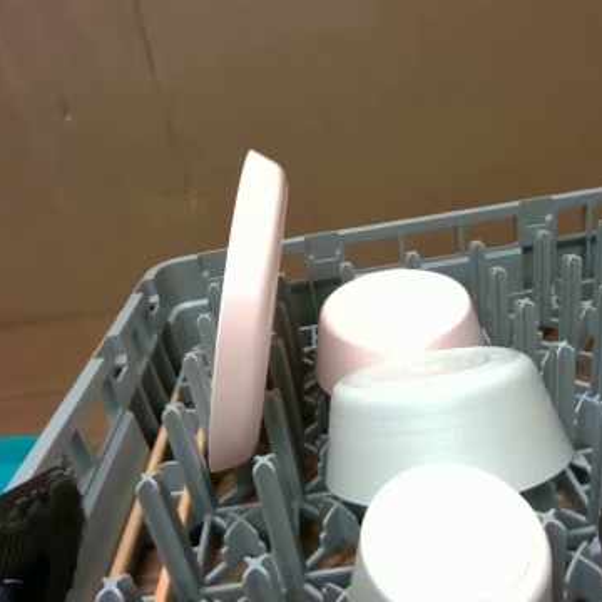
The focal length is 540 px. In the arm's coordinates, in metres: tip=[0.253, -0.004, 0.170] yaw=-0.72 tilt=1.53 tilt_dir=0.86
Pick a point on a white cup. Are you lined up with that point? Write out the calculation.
White cup: pixel (454, 542)
Where the gripper would land if lowered vertically: below the picture
Offset right in the picture ≈ 0.024 m
Offset up in the picture ≈ 0.041 m
Picture right, in the arm's axes = (cos(yaw), sin(yaw)) = (cos(-0.72), sin(-0.72)) = (0.752, -0.659)
Picture up, in the arm's axes = (-sin(yaw), cos(yaw)) = (0.659, 0.752)
Move = offset right × picture right + offset up × picture up = 0.024 × (0.752, -0.659) + 0.041 × (0.659, 0.752) = (0.045, 0.015) m
New position = tip + move = (0.253, -0.004) + (0.045, 0.015) = (0.298, 0.011) m
Distance to move = √(0.045² + 0.015²) = 0.047 m
Lined up (within 0.02 m)? 0.047 ≥ 0.02, so no
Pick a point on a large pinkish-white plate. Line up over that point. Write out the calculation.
Large pinkish-white plate: pixel (253, 256)
Where the gripper would land if lowered vertically: below the picture
Offset right in the picture ≈ -0.043 m
Offset up in the picture ≈ 0.162 m
Picture right, in the arm's axes = (cos(yaw), sin(yaw)) = (cos(-0.72), sin(-0.72)) = (0.752, -0.659)
Picture up, in the arm's axes = (-sin(yaw), cos(yaw)) = (0.659, 0.752)
Move = offset right × picture right + offset up × picture up = -0.043 × (0.752, -0.659) + 0.162 × (0.659, 0.752) = (0.074, 0.150) m
New position = tip + move = (0.253, -0.004) + (0.074, 0.150) = (0.327, 0.146) m
Distance to move = √(0.074² + 0.150²) = 0.167 m
Lined up already (within 0.02 m)? 0.167 ≥ 0.02, so no
